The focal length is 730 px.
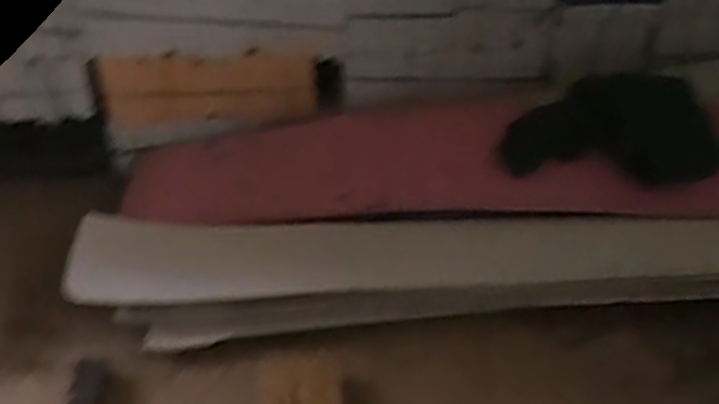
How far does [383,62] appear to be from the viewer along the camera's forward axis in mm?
1551

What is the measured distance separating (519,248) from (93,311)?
2.647ft

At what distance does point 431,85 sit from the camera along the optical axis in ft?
5.264

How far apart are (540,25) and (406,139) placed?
0.383m

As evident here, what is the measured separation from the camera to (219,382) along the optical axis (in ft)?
3.607

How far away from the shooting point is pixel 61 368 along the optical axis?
116.8cm

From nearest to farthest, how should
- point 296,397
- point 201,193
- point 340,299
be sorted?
point 296,397
point 340,299
point 201,193

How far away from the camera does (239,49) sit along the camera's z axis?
4.968 feet

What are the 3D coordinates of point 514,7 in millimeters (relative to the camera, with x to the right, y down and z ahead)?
(329, -411, 1546)

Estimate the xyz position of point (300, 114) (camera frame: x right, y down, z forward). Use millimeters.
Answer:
(-129, -192, 1603)

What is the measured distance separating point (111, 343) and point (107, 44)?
63.1 centimetres

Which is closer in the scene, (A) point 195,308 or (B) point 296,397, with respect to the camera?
(B) point 296,397

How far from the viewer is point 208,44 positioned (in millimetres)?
1500

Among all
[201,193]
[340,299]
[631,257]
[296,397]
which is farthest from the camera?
[201,193]

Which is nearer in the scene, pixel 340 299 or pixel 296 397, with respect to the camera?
pixel 296 397

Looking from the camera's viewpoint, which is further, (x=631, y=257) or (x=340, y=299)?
(x=631, y=257)

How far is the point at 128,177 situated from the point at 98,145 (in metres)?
0.092

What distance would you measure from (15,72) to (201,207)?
466 millimetres

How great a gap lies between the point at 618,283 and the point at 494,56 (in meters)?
0.585

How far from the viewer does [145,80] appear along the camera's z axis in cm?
152.0

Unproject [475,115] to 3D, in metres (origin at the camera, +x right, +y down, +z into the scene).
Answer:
(0.264, -0.197, 1.656)

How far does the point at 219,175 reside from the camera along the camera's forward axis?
63.19 inches

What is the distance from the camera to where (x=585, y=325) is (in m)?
1.262
